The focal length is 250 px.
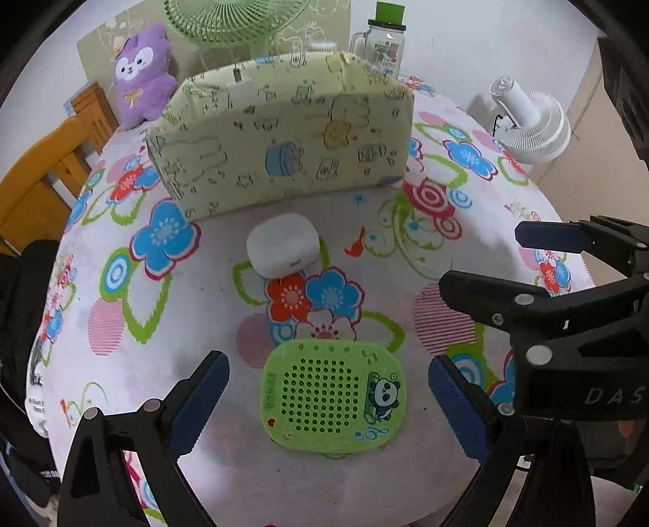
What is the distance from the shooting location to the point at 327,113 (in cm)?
13.7

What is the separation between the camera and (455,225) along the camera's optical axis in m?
0.21

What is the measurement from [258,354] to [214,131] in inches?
5.95

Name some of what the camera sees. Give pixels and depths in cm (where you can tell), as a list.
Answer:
- white fan (531, 118)
- purple plush (140, 73)
- white rounded case (283, 246): 16.9 cm
- wooden chair (44, 170)
- green perforated panda case (334, 395): 13.9 cm
- pale green fabric box (283, 142): 15.1 cm

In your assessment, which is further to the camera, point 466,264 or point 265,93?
point 265,93

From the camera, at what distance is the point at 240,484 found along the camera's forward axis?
0.12 m

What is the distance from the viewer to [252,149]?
150 mm

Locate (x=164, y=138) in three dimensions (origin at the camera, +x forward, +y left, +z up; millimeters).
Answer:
(117, 107, 95)

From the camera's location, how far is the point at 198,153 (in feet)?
0.45

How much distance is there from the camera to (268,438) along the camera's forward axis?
0.13m

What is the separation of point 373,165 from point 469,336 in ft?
0.52

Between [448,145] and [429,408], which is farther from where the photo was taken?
[448,145]

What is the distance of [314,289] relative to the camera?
17.8cm

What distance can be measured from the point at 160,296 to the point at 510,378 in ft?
0.96

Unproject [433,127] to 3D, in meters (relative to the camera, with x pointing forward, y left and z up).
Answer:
(0.292, -0.158, 0.231)

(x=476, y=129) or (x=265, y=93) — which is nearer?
(x=265, y=93)

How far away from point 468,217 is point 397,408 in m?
0.19

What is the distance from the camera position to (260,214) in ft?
0.67
